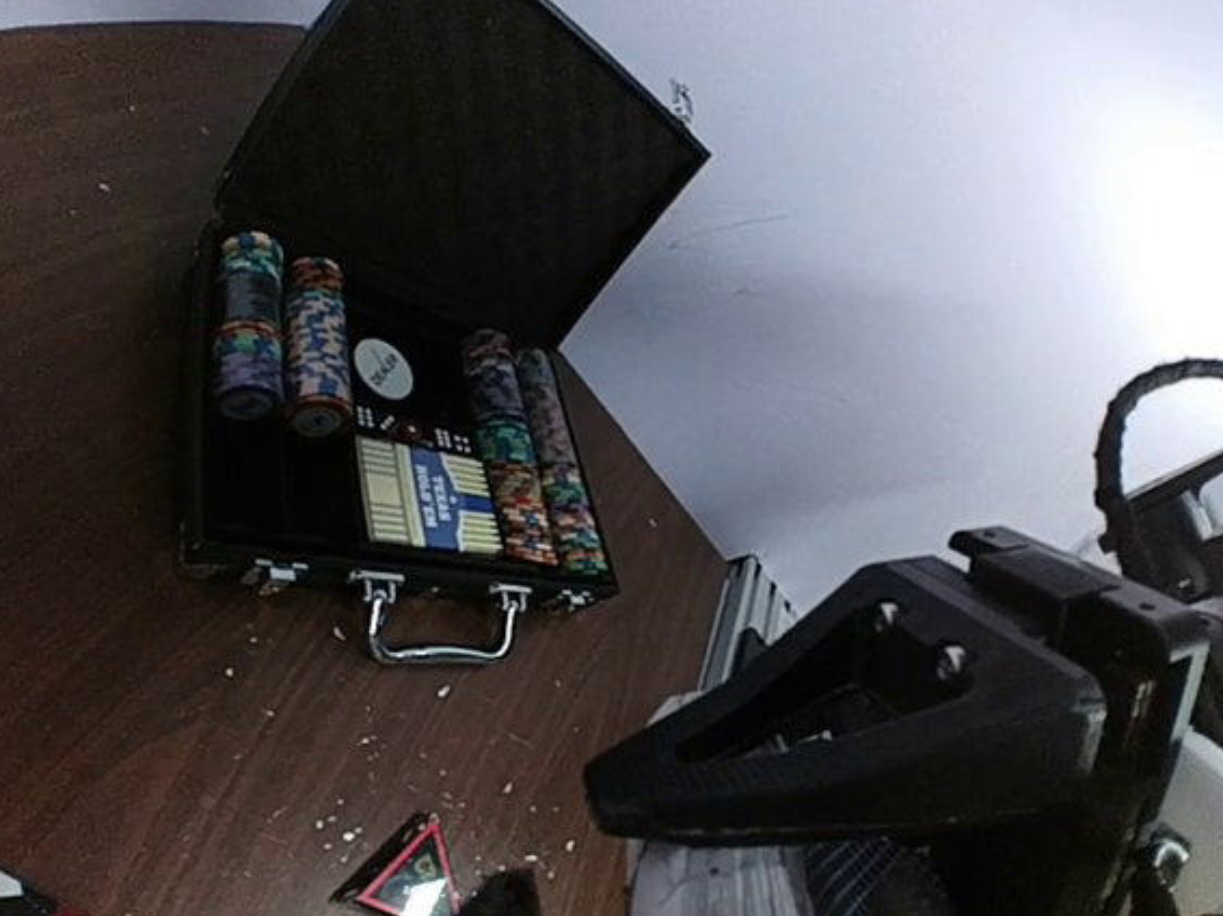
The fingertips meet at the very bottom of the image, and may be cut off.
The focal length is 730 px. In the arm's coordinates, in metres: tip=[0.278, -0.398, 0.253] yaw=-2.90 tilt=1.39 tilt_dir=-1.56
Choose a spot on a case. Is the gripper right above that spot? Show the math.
Case: at (448, 145)
Going straight down, the gripper lands at: (704, 906)
Offset right in the picture ≈ -0.120 m
Offset up in the picture ≈ 0.414 m
Picture right, in the arm's axes = (cos(yaw), sin(yaw)) = (cos(-2.90), sin(-2.90)) = (-0.971, -0.239)
Picture up, in the arm's axes = (-sin(yaw), cos(yaw)) = (0.239, -0.971)
Move = offset right × picture right + offset up × picture up = -0.120 × (-0.971, -0.239) + 0.414 × (0.239, -0.971) = (0.215, -0.373) m
Goal = tip + move = (0.278, -0.398) + (0.215, -0.373) = (0.493, -0.771) m
Length of the move = √(0.215² + (-0.373)²) = 0.431 m
Lined up (within 0.02 m)? 0.431 ≥ 0.02, so no
